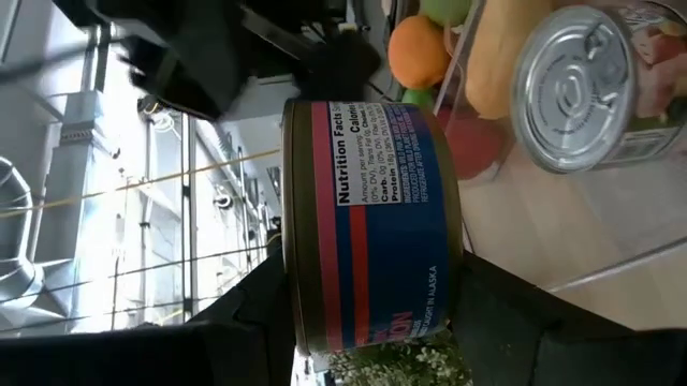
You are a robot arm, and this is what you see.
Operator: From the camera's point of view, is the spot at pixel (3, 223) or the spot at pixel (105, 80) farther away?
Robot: The spot at pixel (105, 80).
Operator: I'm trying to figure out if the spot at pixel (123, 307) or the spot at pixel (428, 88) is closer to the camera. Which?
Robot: The spot at pixel (428, 88).
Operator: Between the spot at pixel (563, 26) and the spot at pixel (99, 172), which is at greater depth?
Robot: The spot at pixel (99, 172).
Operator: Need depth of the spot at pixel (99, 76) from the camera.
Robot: Approximately 3.0 m.
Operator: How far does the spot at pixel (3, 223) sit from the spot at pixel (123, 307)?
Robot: Approximately 1.1 m.
